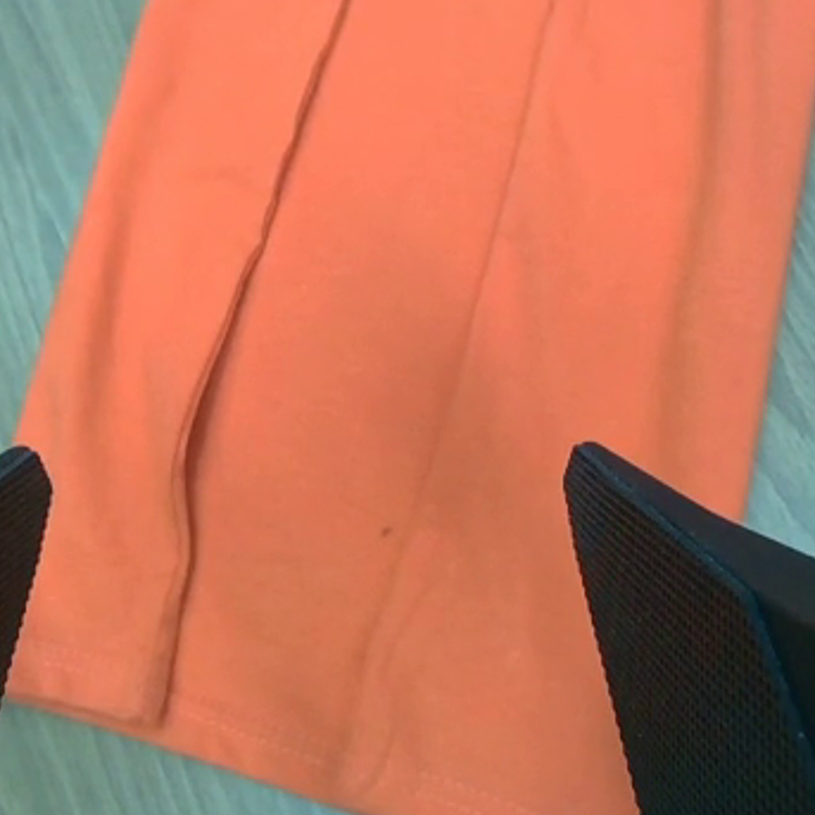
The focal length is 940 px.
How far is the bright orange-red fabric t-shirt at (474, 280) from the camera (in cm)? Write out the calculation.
Real span ≈ 25.0 cm
Opposite edges: (93, 187), (770, 352)
Span in the image = √((770 − 93)² + (352 − 187)²) = 697 px
Depth = focal length × real span ÷ span in the image = 940 × 25.0 ÷ 697 = 33.7 cm
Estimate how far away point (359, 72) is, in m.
0.351
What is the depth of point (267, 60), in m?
0.361
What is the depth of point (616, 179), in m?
0.319
